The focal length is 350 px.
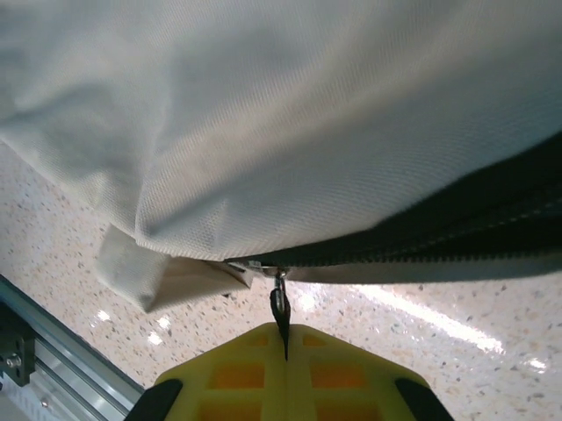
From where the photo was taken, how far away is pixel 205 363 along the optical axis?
2.72 inches

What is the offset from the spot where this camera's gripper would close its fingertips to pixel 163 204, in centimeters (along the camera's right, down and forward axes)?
(-3.6, -3.7, 0.9)

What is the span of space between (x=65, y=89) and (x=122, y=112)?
1.12 inches

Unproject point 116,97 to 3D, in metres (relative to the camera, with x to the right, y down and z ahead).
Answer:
(-0.061, -0.043, 0.126)

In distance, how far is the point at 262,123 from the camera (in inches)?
4.24

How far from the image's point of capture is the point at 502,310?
0.135 m

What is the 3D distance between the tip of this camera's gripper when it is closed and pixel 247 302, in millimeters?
106

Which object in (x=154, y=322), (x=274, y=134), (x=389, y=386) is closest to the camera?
(x=389, y=386)

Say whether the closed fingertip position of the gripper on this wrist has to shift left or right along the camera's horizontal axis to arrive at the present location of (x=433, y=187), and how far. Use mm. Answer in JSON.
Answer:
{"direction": "right", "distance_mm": 35}

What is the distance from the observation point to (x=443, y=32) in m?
0.099

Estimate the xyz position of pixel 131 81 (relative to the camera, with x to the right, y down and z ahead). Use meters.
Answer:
(-0.055, -0.049, 0.124)

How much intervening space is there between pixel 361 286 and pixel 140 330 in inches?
6.83

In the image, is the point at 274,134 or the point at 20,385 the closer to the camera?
the point at 274,134

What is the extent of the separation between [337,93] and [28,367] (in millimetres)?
406

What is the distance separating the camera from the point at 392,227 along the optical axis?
0.082 metres

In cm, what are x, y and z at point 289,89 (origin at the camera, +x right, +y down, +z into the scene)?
(0.2, -3.8, 10.5)

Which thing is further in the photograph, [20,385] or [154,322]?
[20,385]

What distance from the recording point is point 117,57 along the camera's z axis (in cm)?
12.6

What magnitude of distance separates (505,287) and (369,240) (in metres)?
0.086

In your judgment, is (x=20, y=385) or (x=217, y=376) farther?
(x=20, y=385)

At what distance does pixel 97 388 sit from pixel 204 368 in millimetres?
295

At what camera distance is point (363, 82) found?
102 millimetres

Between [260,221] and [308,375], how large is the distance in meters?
0.037

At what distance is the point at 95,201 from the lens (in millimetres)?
118

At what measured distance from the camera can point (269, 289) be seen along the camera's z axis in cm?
18.7

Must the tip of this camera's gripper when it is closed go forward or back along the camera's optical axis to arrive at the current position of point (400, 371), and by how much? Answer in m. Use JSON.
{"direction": "back", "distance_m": 0.028}

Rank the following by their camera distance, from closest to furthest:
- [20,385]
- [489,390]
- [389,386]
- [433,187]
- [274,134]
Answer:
[389,386], [433,187], [274,134], [489,390], [20,385]
